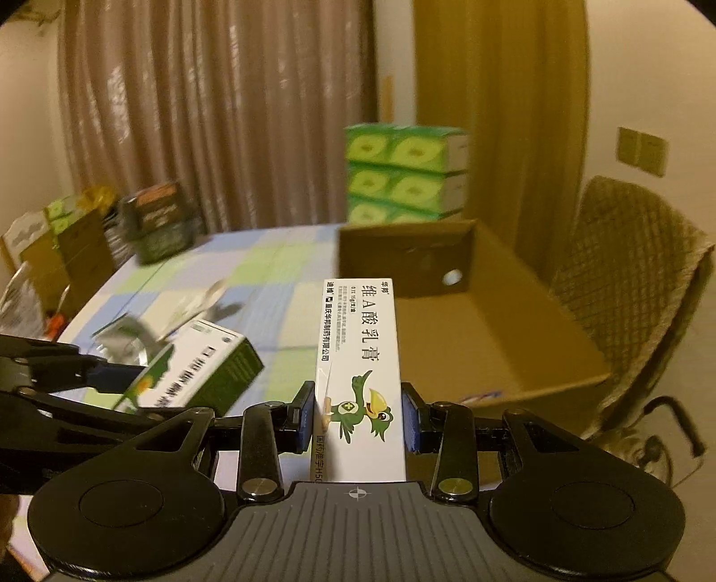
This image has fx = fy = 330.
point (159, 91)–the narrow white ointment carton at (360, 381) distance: 179 cm
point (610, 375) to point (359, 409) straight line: 21 cm
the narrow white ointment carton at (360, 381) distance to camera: 13 cm
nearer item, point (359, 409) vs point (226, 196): point (359, 409)
